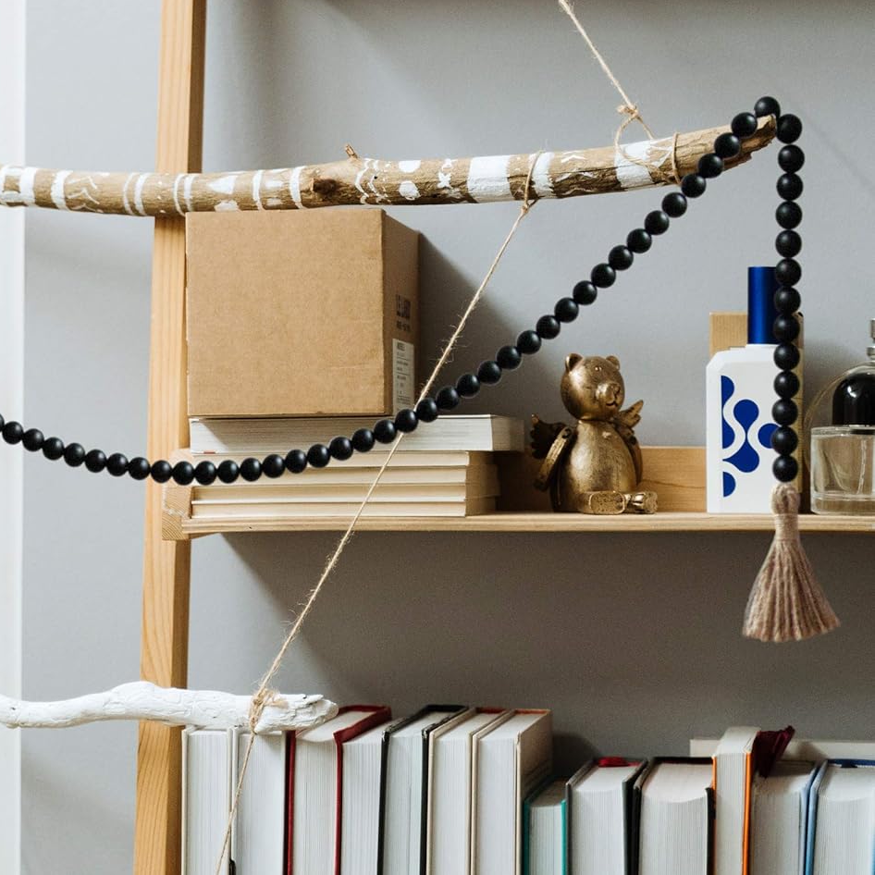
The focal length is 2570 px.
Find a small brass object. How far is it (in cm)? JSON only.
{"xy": [592, 444], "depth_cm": 144.1}
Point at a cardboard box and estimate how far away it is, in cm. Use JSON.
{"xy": [300, 314], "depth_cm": 139.5}
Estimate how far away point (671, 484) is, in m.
1.495
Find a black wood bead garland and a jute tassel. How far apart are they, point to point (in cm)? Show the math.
Black wood bead garland: pixel (342, 445), depth ~ 138.3 cm
Jute tassel: pixel (786, 584), depth ~ 127.3 cm
Offset across the image ~ 22.2 cm
Depth offset = 138.3 - 127.3 = 11.0 cm
Straight-line distance = sqrt(offset across the image**2 + depth offset**2) = sqrt(22.2**2 + 11.0**2) = 24.8 cm
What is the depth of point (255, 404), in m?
1.400
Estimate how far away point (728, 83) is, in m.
1.530
